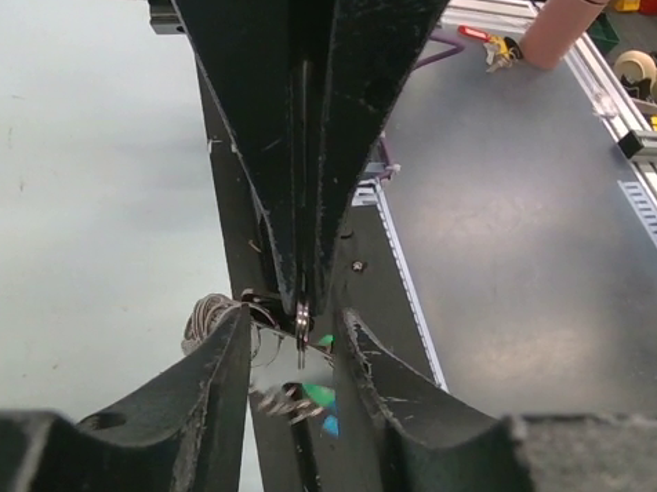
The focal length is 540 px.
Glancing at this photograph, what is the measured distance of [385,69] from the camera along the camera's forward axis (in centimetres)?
10.8

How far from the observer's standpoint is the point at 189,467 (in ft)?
0.211

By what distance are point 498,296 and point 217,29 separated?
46.9cm

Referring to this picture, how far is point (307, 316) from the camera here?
0.544ft

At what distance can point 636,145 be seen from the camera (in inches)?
28.23

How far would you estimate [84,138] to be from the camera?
478 mm

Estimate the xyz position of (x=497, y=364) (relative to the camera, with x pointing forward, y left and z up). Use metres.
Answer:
(0.481, -0.148, -0.104)

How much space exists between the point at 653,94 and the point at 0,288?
2.690m

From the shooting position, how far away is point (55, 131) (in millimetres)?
472

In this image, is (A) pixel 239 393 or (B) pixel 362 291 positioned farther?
(B) pixel 362 291

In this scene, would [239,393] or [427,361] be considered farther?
[427,361]

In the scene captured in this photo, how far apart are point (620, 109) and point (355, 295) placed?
21.78 inches

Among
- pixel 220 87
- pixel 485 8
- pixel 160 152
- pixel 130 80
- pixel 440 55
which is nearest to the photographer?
pixel 220 87

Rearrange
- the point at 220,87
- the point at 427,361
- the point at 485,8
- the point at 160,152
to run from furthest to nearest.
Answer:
the point at 485,8, the point at 160,152, the point at 427,361, the point at 220,87

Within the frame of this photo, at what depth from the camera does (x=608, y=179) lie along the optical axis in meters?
0.684

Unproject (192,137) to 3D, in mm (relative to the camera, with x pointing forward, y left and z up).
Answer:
(518, 132, 106)

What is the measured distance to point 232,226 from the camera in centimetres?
47.8

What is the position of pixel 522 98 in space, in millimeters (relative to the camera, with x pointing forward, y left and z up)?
(722, -252, 193)

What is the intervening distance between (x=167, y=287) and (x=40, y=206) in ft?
0.414

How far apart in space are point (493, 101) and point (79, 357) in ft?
1.869

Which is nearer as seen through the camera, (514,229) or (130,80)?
(130,80)

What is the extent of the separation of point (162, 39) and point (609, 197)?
549mm

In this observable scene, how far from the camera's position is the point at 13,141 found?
17.85 inches
